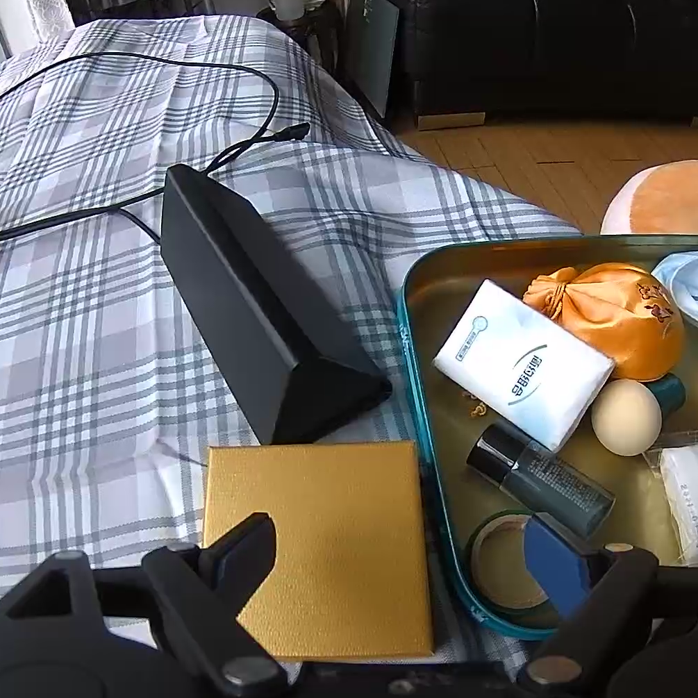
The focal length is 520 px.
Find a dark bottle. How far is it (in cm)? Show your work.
Pixel: (545, 480)
Endpoints: (524, 505), (556, 458)
Size in pixels = sqrt((556 - 524)^2 + (505 - 458)^2) = 57 px
True size ≈ 2.5 cm
Distance = focal length * true size / size in pixels = 520 * 2.5 / 57 = 22.8 cm
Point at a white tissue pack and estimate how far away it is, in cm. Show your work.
Pixel: (521, 365)
Endpoints: (456, 324), (585, 408)
Size in pixels = sqrt((585 - 456)^2 + (408 - 324)^2) = 154 px
True size ≈ 7.3 cm
Distance = focal length * true size / size in pixels = 520 * 7.3 / 154 = 24.6 cm
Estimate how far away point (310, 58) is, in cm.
52.3
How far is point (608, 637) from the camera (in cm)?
6.6
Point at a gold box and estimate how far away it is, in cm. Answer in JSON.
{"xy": [323, 549], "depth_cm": 18.2}
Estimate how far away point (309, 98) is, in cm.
43.6
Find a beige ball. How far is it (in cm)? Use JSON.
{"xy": [626, 417], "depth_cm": 23.3}
